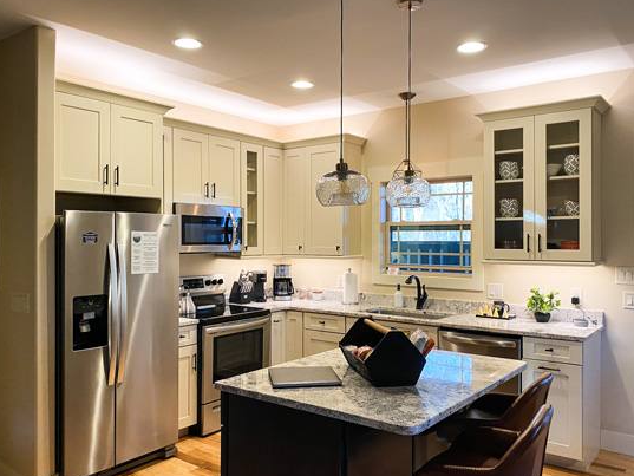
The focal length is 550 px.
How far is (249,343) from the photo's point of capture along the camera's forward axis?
4438 mm

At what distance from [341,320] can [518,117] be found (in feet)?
6.75

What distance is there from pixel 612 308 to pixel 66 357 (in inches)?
142

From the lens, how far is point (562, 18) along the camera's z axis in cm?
287

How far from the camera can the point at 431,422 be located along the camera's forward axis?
1.84 metres

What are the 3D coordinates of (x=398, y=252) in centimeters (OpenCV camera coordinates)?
(74, 13, 496)

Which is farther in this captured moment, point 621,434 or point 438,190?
point 438,190

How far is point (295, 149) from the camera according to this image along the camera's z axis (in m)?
5.22

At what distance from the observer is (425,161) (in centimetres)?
473

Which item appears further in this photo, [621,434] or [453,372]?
[621,434]

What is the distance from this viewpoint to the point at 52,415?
3135 millimetres

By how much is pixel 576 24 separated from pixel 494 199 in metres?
1.40

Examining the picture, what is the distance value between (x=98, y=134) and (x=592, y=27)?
2958 mm

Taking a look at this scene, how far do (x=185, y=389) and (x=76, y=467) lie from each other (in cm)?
96

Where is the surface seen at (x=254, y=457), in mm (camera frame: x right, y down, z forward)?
(-255, 895, 2221)

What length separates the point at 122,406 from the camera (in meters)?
3.40

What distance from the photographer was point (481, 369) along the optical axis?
2.62 m

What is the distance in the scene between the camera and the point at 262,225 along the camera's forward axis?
507 centimetres

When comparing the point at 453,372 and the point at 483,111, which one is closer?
the point at 453,372

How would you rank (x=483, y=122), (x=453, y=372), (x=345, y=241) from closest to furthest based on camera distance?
1. (x=453, y=372)
2. (x=483, y=122)
3. (x=345, y=241)

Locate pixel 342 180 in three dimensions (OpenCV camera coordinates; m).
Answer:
(0.12, -0.27, 2.57)

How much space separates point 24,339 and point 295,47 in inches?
92.2

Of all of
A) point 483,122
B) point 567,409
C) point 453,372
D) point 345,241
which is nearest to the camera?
point 453,372
